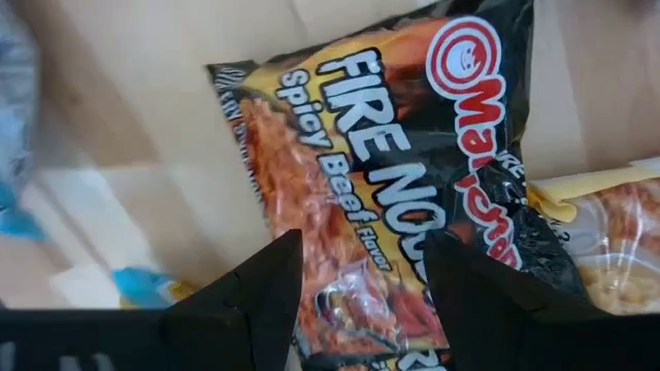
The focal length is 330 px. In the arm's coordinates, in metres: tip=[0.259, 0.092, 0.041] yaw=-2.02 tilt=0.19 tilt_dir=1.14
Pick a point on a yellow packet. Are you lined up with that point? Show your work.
Yellow packet: pixel (619, 237)
Going straight down, the gripper lands at: (369, 239)
Gap right in the picture ≈ 0.084 m
Gap up in the picture ≈ 0.001 m
Picture right, in the arm's axes = (cos(yaw), sin(yaw)) = (cos(-2.02), sin(-2.02)) = (-0.434, -0.901)
Picture up, in the arm's axes = (-sin(yaw), cos(yaw)) = (0.901, -0.434)
Move = gap right · picture right + gap up · picture up = 0.084 · (-0.434, -0.901) + 0.001 · (0.901, -0.434) = (-0.036, -0.076) m
New position = tip + move = (0.259, 0.092) + (-0.036, -0.076) = (0.223, 0.016) m
Length of the move = √((-0.036)² + (-0.076)²) = 0.084 m
Lined up (within 0.02 m)? 0.084 ≥ 0.02, so no
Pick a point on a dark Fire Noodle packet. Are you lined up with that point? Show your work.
Dark Fire Noodle packet: pixel (401, 176)
Going straight down, the gripper lands at: (369, 239)
Gap right in the picture ≈ 0.009 m
Gap up in the picture ≈ 0.022 m
Picture right, in the arm's axes = (cos(yaw), sin(yaw)) = (cos(-2.02), sin(-2.02)) = (-0.434, -0.901)
Picture up, in the arm's axes = (-sin(yaw), cos(yaw)) = (0.901, -0.434)
Move = gap right · picture right + gap up · picture up = 0.009 · (-0.434, -0.901) + 0.022 · (0.901, -0.434) = (0.016, -0.018) m
New position = tip + move = (0.259, 0.092) + (0.016, -0.018) = (0.275, 0.074) m
Length of the move = √(0.016² + (-0.018)²) = 0.024 m
Lined up (within 0.02 m)? 0.024 ≥ 0.02, so no
